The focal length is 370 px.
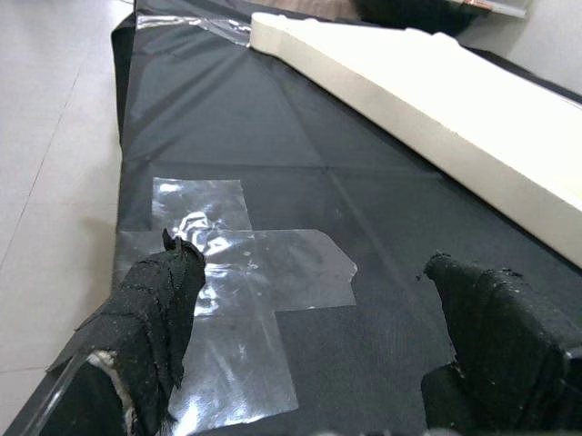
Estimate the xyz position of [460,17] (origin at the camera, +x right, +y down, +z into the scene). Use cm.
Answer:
(36.9, -44.4, 81.2)

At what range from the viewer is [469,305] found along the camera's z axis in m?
0.08

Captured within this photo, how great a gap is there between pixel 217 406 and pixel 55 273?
93.6 cm

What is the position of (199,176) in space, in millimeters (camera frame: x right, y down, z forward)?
(-65, -29, 257)

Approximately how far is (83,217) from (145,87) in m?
0.86

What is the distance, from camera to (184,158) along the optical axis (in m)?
0.27

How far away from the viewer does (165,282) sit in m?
0.08

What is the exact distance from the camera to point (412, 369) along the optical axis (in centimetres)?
17.9

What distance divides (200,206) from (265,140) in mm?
106

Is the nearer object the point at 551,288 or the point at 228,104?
the point at 551,288

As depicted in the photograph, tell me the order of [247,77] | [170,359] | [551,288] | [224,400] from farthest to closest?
[247,77] > [551,288] > [224,400] > [170,359]

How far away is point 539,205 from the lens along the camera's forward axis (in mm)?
277

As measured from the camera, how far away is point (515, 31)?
858 mm

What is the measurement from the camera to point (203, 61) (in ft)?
1.35

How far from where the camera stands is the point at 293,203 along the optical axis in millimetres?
259

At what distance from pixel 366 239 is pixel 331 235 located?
2.5 cm

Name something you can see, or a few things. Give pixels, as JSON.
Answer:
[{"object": "clear plastic bag", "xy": [237, 301]}]
